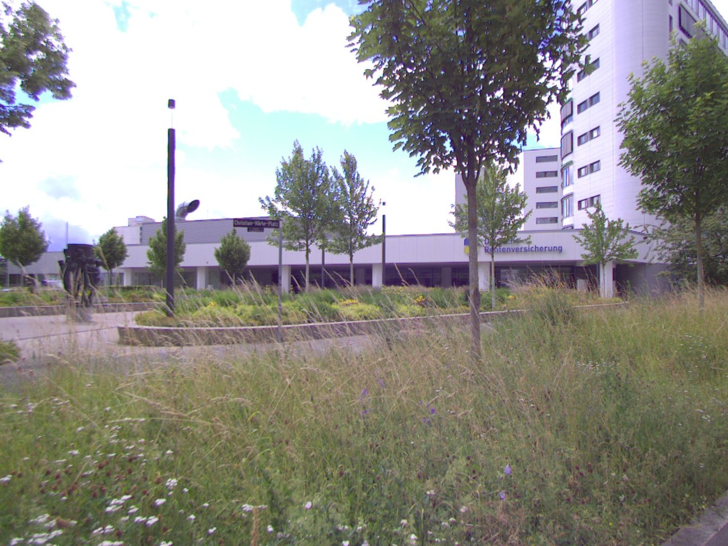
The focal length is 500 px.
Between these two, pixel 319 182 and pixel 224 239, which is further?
pixel 224 239

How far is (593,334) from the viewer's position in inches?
286

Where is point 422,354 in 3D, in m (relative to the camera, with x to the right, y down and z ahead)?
(0.80, 1.08, 6.84)

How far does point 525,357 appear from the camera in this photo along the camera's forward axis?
21.1 feet

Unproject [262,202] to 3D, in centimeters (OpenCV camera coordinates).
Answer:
(-406, -271, 2035)

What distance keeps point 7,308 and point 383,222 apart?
2000cm

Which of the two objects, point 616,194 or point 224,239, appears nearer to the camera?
point 224,239

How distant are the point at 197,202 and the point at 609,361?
66.9 meters

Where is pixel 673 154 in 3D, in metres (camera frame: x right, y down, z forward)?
(6.88, -2.53, 10.96)

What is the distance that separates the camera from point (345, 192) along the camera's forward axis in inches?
899

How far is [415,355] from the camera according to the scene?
6.71 m

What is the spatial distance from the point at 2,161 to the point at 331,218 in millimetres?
11256

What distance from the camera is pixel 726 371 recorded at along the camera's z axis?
247 inches

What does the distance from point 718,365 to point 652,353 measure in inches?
40.2

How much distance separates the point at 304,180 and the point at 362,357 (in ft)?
44.2

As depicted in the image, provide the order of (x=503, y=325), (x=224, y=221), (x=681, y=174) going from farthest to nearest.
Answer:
1. (x=224, y=221)
2. (x=681, y=174)
3. (x=503, y=325)

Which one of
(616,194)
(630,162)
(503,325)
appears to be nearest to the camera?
(503,325)

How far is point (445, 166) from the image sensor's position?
639cm

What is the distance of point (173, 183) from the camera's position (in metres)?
13.8

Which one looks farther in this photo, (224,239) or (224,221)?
(224,221)

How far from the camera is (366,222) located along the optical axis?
76.6ft

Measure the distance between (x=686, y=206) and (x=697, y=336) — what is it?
21.1 feet

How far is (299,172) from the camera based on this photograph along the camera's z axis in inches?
772
